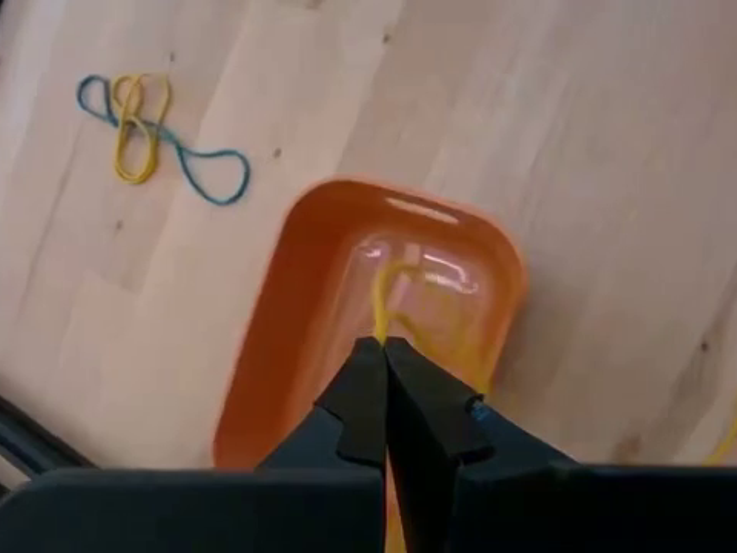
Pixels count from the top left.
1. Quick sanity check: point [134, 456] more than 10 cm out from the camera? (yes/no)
Yes.
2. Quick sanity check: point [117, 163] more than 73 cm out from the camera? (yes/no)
No.
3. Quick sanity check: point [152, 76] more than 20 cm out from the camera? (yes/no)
Yes.
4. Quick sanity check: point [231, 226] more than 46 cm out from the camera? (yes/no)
No.
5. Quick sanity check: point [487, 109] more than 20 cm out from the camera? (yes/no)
Yes.
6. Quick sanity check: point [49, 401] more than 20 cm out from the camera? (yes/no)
Yes.
